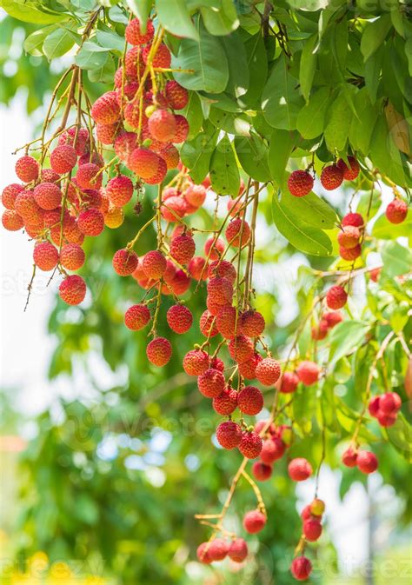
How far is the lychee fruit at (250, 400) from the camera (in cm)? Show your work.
Endpoints: (250, 385), (250, 416)
Actual size ≈ 3.4 cm
Size in pixels = 416 - 385 = 31 px
Focal length ≈ 1620 px
Distance from the camera = focal length · actual size / size in pixels = 1620 · 3.4 / 31 = 177.7 cm
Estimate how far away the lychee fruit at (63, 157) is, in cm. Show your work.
Endpoints: (63, 144), (63, 174)
Actual size ≈ 3.2 cm
Size in pixels = 174 - 144 = 30 px
Distance from the camera = focal length · actual size / size in pixels = 1620 · 3.2 / 30 = 172.8 cm
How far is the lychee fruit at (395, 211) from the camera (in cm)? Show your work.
Endpoints: (396, 198), (396, 224)
Actual size ≈ 3.5 cm
Size in pixels = 224 - 198 = 26 px
Distance from the camera = focal length · actual size / size in pixels = 1620 · 3.5 / 26 = 218.1 cm
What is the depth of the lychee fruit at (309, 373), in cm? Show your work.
Endpoints: (308, 360), (308, 386)
Actual size ≈ 3.6 cm
Size in pixels = 386 - 360 = 26 px
Distance from the camera = focal length · actual size / size in pixels = 1620 · 3.6 / 26 = 224.3 cm
